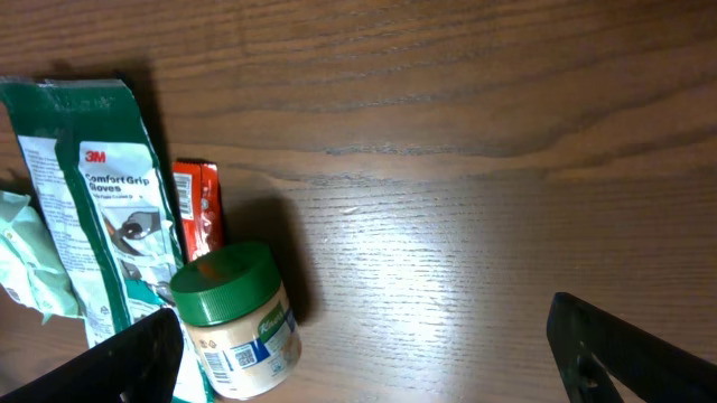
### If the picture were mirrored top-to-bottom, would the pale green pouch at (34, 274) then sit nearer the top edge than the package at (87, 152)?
Yes.

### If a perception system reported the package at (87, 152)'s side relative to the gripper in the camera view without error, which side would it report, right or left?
Left.

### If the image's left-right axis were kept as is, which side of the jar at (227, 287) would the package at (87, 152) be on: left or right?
Left.

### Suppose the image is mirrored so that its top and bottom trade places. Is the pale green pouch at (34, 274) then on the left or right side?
Left.

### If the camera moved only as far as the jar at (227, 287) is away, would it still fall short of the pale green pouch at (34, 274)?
Yes.

